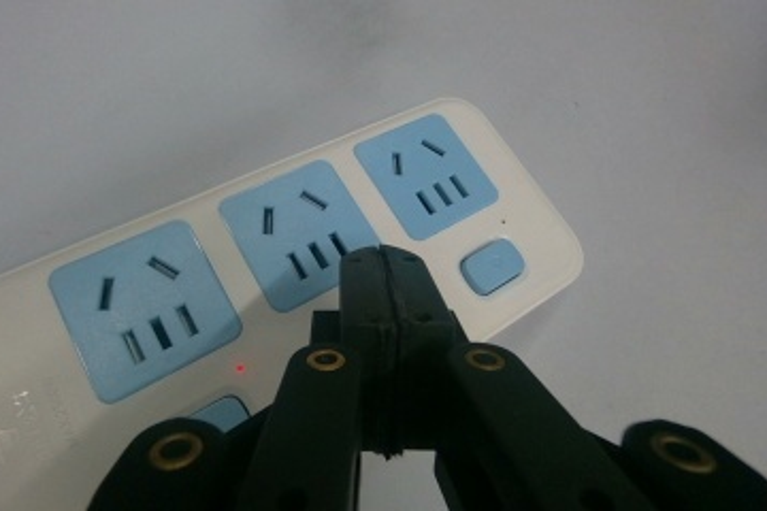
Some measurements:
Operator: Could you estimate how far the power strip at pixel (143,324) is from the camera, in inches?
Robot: 4.1 inches
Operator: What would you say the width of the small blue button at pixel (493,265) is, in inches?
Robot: 0.4 inches
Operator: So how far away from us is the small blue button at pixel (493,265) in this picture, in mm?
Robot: 128 millimetres
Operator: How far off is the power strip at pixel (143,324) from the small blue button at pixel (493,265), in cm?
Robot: 9.2 centimetres
